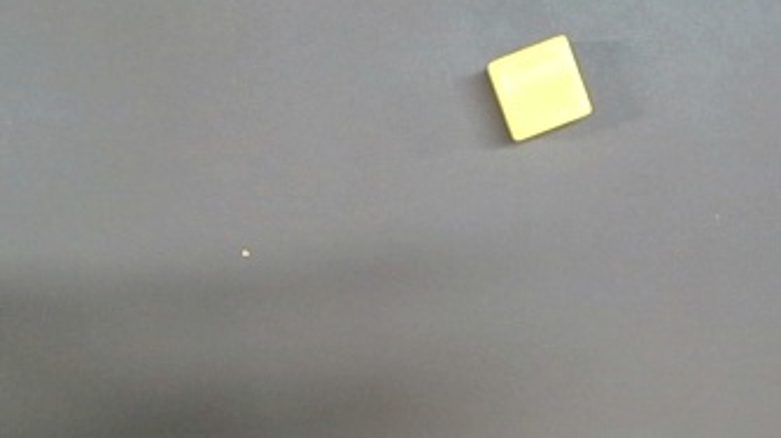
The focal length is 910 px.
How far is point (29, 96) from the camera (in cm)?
57.9
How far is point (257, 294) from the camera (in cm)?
60.5
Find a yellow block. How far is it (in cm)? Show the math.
Position in the image: (539, 82)
Opposite edges: (499, 103), (579, 73)
Apparent size = sqrt((579 - 499)^2 + (103 - 73)^2) = 85 px
Real size: about 5.2 cm
Distance = focal length * real size / apparent size = 910 * 5.2 / 85 = 55.7 cm
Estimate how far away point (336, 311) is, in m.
0.608
